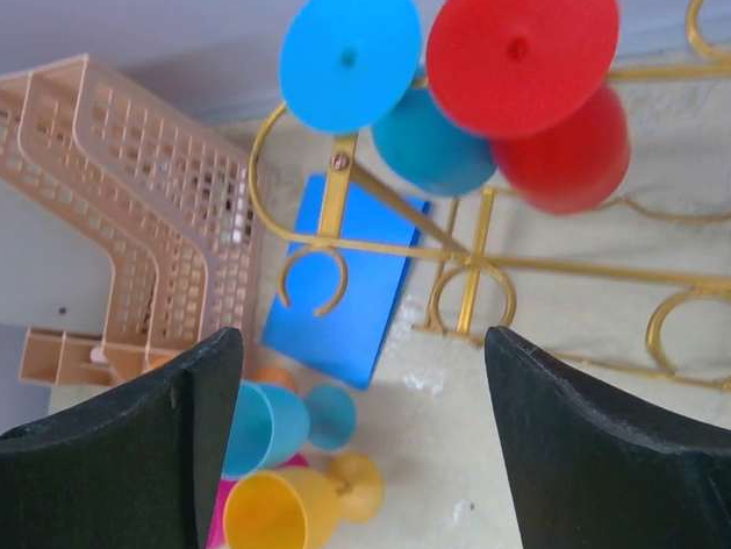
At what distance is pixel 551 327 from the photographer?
19.65 inches

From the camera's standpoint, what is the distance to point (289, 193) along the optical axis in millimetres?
668

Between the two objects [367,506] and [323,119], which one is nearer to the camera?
[323,119]

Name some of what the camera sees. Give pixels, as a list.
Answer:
- blue glass [349, 45]
- smooth red wine glass [523, 49]

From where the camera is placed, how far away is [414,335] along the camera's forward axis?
55.8 centimetres

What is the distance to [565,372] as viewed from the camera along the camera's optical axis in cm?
10.3

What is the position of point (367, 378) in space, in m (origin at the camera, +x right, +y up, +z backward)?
(0.003, -0.118, -0.568)

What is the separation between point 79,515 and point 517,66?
0.20 meters

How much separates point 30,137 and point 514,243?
1.601 ft

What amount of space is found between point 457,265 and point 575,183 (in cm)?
26.7

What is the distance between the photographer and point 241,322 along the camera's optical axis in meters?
0.64

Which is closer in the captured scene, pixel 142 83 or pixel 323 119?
pixel 323 119

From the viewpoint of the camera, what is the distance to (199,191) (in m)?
0.57

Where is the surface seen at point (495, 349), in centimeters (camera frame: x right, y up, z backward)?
(3.6, -2.1, -13.8)

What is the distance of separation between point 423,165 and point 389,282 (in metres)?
0.29

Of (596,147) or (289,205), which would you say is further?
(289,205)

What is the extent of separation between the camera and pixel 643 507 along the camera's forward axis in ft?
0.21

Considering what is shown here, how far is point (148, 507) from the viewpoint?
3.36 inches
